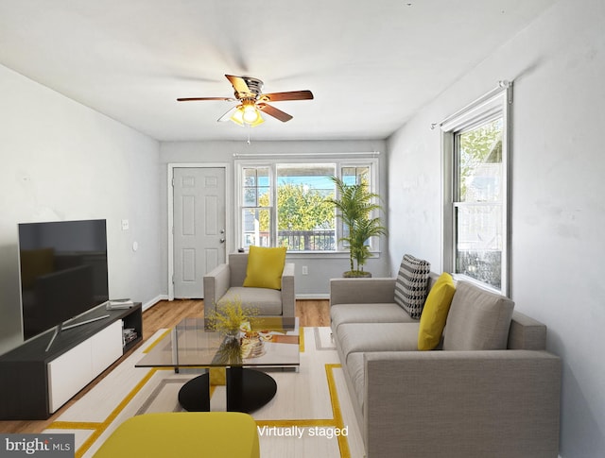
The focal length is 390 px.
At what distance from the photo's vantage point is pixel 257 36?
238 cm

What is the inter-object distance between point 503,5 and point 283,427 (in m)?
2.61

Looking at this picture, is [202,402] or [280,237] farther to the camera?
[280,237]

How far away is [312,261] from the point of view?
19.1ft

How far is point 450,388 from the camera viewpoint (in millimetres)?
1811

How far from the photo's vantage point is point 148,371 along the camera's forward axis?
3135mm

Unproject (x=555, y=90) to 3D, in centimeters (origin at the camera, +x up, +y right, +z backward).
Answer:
(70, 127, -198)

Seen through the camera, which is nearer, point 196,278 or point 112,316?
point 112,316

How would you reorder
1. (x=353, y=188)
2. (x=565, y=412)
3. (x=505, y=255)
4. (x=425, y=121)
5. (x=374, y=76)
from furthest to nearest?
1. (x=353, y=188)
2. (x=425, y=121)
3. (x=374, y=76)
4. (x=505, y=255)
5. (x=565, y=412)

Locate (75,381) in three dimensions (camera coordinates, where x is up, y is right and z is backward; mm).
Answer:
(-1053, -1564, -2717)

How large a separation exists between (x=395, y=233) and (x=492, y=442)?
3609mm

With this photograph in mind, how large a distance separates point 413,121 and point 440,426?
135 inches

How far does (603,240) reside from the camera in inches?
65.5

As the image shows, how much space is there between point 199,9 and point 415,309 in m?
2.48

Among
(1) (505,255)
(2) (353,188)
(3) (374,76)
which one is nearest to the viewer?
(1) (505,255)

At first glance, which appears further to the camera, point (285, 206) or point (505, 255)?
point (285, 206)

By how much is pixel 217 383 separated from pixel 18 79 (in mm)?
2693

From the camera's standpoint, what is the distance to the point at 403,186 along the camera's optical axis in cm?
488

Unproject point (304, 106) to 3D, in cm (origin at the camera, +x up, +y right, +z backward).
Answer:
(124, 2, -398)

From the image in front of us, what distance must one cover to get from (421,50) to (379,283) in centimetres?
196

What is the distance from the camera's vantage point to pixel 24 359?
247 cm

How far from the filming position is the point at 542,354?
1.87m

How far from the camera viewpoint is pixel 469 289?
7.42ft
